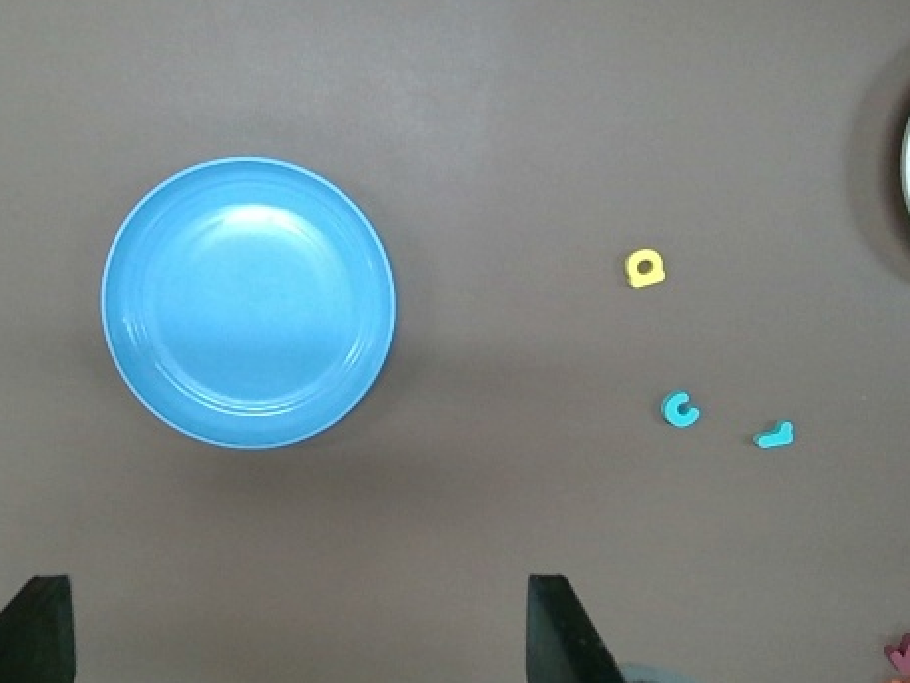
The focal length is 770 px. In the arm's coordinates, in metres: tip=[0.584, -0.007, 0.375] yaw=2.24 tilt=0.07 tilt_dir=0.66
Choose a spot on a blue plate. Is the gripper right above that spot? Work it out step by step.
Blue plate: pixel (249, 297)
Going straight down, the gripper lands at: (336, 308)
Gap right in the image ≈ -0.059 m
Gap up in the image ≈ 0.009 m
Image right, in the arm's axes = (cos(yaw), sin(yaw)) = (cos(2.24), sin(2.24)) = (-0.620, 0.784)
Image up, in the arm's axes = (-sin(yaw), cos(yaw)) = (-0.784, -0.620)
Move = gap right * image right + gap up * image up = -0.059 * (-0.620, 0.784) + 0.009 * (-0.784, -0.620) = (0.030, -0.052) m
Target = tip + move = (0.584, -0.007) + (0.030, -0.052) = (0.614, -0.059) m
Length of the move = sqrt(0.030^2 + (-0.052)^2) = 0.060 m
Lined up (within 0.02 m)? 0.060 >= 0.02, so no
